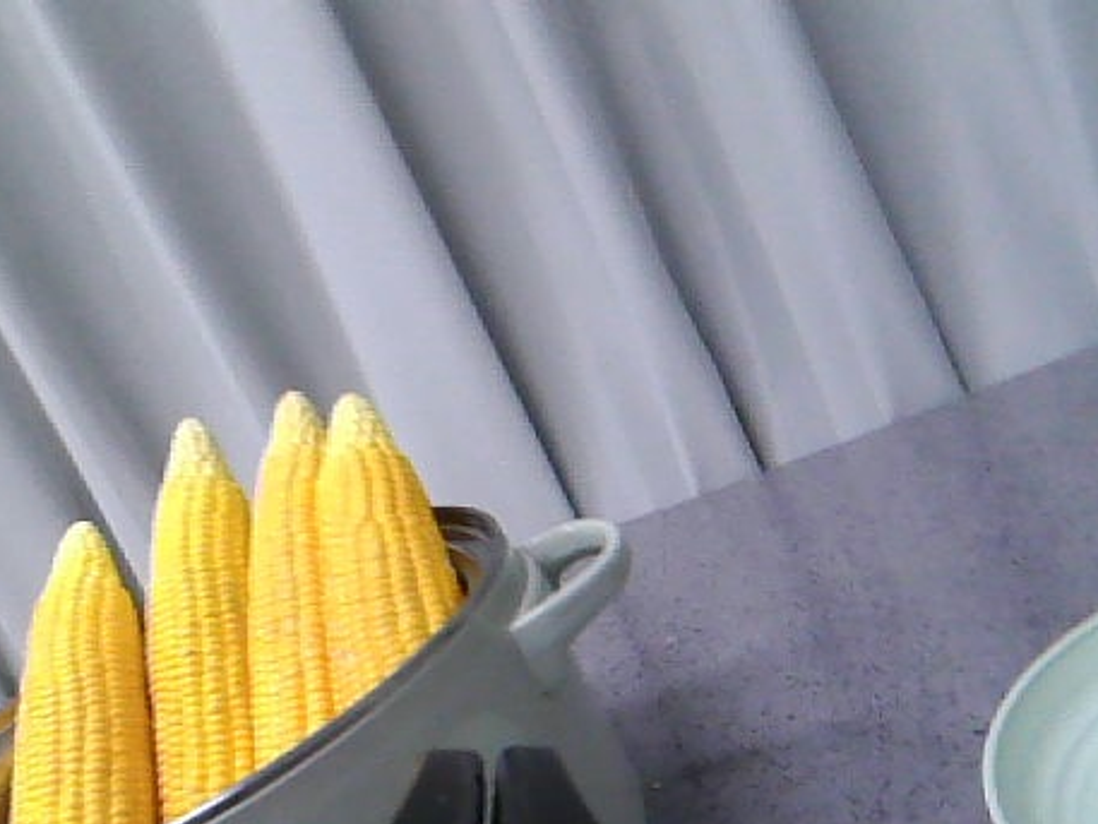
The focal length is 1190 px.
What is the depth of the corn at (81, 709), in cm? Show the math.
Real size ≈ 4.6 cm
Endpoints: (17, 707), (146, 712)
Size in pixels = √((146 - 17)² + (712 - 707)²) = 129 px
Depth = focal length × real size / size in pixels = 1190 × 4.6 / 129 = 42.4 cm
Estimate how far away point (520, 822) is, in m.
0.098
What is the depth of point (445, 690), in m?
0.318
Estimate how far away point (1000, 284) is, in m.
0.710
